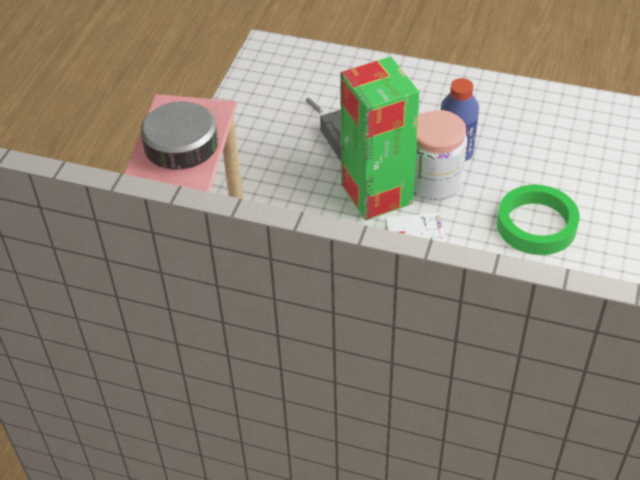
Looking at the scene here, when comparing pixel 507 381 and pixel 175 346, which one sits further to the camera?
pixel 175 346

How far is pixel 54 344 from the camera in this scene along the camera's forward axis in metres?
0.952

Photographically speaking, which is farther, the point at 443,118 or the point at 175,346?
the point at 443,118

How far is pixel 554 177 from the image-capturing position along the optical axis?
4.530 ft

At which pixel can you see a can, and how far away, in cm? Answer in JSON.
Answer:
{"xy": [179, 135], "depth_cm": 114.1}

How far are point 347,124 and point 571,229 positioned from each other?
12.14 inches

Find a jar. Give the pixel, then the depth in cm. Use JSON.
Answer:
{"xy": [439, 155], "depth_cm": 129.3}

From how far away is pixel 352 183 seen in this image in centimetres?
133.4

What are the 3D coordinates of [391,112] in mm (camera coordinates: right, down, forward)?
(84, -150, 1214)

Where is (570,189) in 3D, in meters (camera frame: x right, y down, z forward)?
(0.332, -0.067, 1.365)

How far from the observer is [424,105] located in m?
1.484

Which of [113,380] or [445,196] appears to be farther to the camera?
[445,196]

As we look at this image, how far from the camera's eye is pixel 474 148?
1407mm

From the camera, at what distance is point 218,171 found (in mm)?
1404

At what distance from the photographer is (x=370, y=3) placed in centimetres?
309.4

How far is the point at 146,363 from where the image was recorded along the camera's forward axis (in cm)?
92.6

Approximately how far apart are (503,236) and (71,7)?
2.176 m

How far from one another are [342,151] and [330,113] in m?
0.124

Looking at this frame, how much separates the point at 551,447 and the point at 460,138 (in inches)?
21.54
